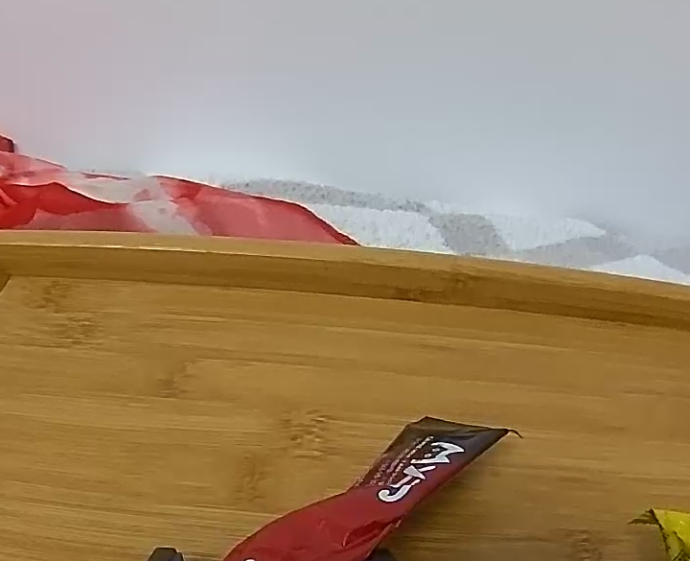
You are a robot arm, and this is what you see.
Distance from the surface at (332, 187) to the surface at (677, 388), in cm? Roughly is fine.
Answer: 25
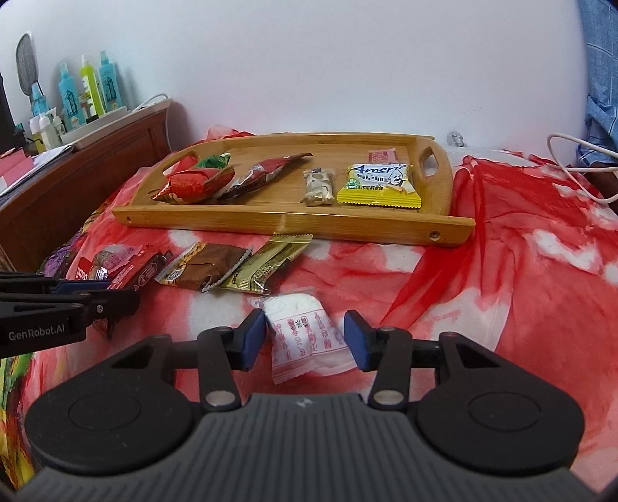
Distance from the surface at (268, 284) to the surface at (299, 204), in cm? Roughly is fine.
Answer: 12
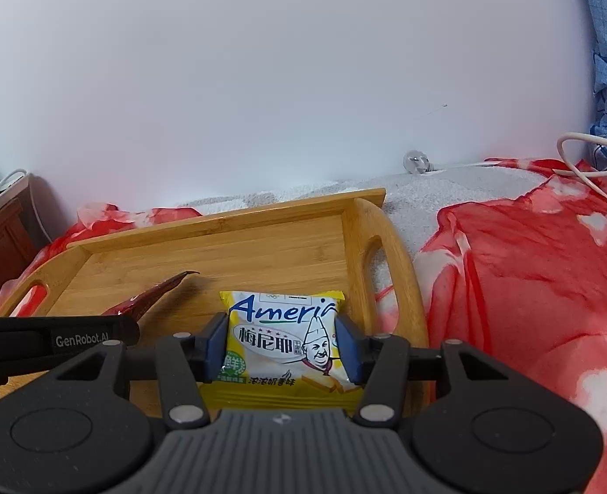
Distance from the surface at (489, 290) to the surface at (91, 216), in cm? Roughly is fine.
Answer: 55
